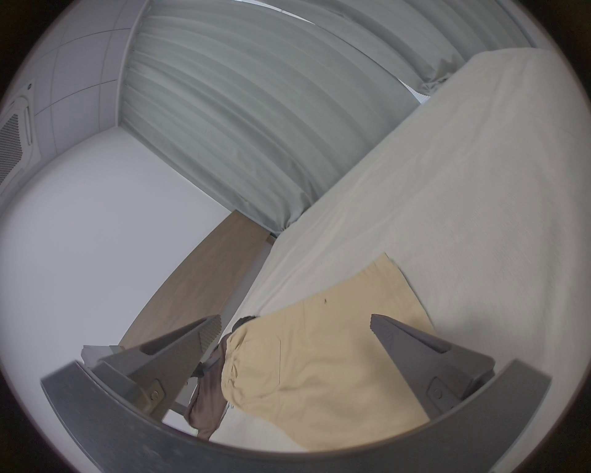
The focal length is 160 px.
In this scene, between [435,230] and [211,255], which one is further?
[211,255]

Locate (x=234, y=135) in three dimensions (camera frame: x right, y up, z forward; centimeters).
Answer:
(-42.0, 70.8, 96.3)

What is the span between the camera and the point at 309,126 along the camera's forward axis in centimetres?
82.4

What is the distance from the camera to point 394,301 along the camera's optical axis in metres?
0.184

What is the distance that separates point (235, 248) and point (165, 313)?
0.664 metres

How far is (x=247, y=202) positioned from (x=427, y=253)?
1.351 m

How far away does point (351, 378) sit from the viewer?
0.493 feet

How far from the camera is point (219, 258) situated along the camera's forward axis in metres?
1.088

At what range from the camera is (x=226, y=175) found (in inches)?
47.44

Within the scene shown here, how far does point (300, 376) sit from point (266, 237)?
1.233m

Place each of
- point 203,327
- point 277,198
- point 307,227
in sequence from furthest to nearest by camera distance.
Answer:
point 277,198, point 307,227, point 203,327

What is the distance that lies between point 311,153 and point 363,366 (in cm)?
104.3

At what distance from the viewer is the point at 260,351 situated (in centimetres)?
33.0

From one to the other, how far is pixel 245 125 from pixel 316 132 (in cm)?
48.7

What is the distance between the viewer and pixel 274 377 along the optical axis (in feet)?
0.825

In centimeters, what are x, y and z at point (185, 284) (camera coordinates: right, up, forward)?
(-69.5, -29.8, 86.9)

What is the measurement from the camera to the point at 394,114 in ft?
2.097

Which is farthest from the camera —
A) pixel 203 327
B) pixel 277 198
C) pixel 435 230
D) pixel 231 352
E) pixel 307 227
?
pixel 277 198

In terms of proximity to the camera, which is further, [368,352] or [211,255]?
[211,255]

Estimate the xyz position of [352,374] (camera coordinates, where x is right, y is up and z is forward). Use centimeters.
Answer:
(7.3, -17.1, 15.5)

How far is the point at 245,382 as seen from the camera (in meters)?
0.276

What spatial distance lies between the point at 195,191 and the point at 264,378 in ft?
5.045

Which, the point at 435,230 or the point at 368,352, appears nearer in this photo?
the point at 368,352
